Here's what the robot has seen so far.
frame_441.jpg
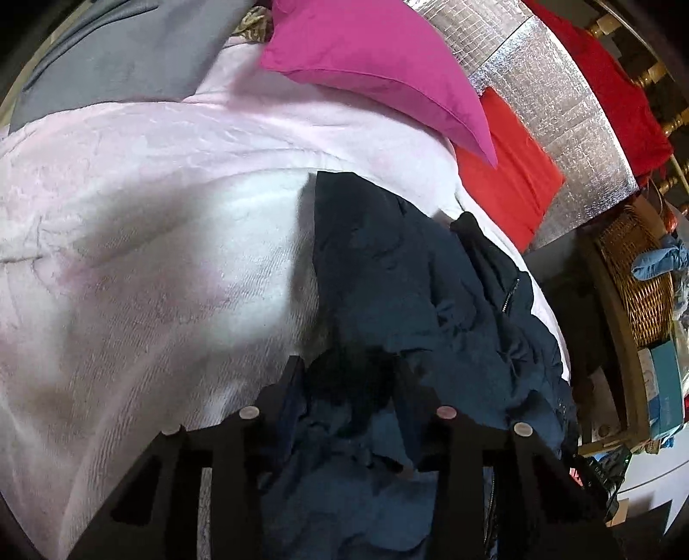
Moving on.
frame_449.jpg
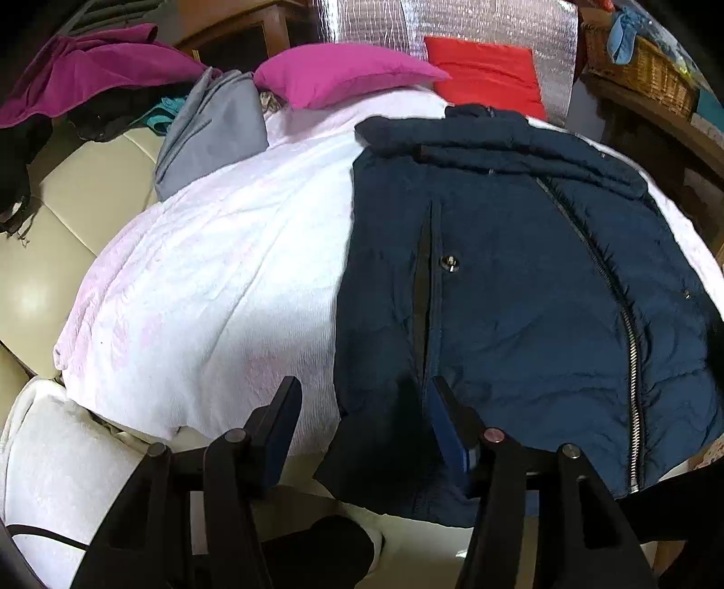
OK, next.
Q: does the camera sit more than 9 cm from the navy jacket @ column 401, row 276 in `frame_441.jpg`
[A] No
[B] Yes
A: [B] Yes
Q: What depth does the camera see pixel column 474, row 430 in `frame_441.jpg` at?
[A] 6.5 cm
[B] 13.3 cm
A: [A] 6.5 cm
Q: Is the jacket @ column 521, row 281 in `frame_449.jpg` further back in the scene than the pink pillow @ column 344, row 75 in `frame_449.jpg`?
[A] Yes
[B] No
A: [B] No
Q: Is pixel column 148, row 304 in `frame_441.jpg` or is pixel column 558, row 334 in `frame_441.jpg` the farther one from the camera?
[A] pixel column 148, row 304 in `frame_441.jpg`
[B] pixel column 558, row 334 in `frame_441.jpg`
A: [B] pixel column 558, row 334 in `frame_441.jpg`
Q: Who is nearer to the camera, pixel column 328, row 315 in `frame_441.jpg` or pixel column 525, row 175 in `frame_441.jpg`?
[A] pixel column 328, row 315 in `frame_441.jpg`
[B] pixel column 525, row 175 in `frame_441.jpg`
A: [A] pixel column 328, row 315 in `frame_441.jpg`
